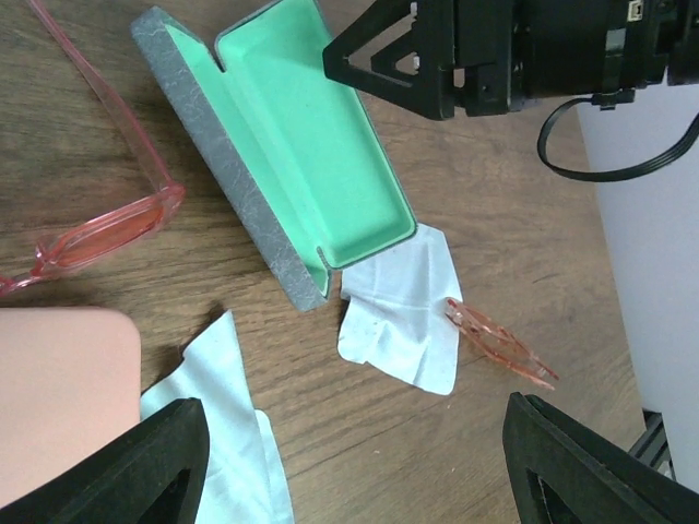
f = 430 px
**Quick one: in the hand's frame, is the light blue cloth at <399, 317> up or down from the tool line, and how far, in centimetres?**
down 10.3

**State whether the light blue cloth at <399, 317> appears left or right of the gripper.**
right

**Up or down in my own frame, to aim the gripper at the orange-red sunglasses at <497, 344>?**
down

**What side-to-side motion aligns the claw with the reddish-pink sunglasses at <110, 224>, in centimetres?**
left 10.2

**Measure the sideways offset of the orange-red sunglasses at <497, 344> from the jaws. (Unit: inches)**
right 5.3

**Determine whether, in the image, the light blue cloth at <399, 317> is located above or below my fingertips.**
Above

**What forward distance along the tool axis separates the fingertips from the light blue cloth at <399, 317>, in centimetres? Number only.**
21.1

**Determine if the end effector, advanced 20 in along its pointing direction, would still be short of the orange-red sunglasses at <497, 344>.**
No

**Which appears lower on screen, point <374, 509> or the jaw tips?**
Point <374, 509>

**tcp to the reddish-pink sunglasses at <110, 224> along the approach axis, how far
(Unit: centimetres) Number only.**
9.7

